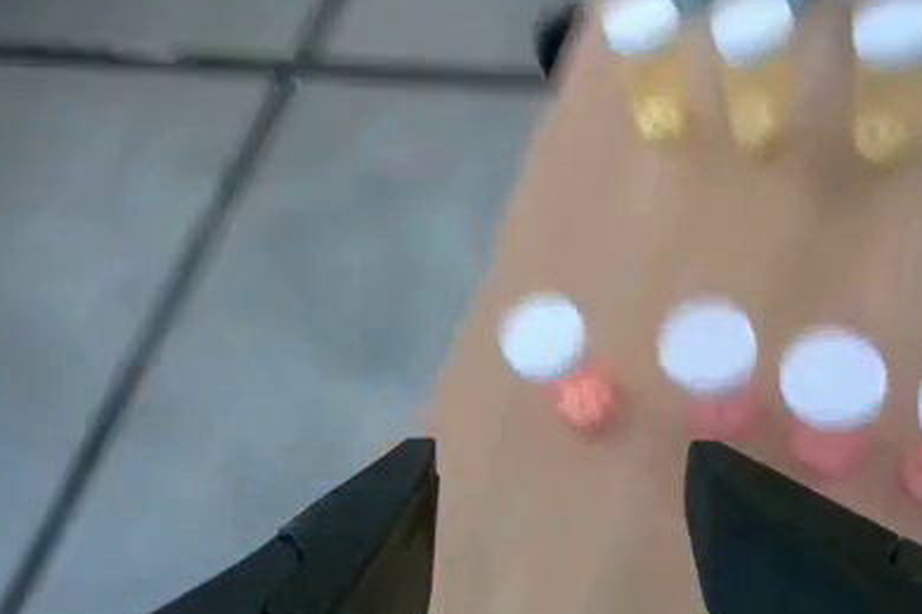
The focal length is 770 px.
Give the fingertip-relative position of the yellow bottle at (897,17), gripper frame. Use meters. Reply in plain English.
0.114 m right, 0.071 m up and 0.168 m forward, relative to the hand.
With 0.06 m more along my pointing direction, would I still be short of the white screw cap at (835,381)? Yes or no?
yes
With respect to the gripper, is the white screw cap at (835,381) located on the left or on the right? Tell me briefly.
The white screw cap at (835,381)? right.
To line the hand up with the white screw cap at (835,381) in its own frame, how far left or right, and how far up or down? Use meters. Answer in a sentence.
To center the white screw cap at (835,381) on the tool axis, the gripper moves 0.077 m right and 0.023 m down.
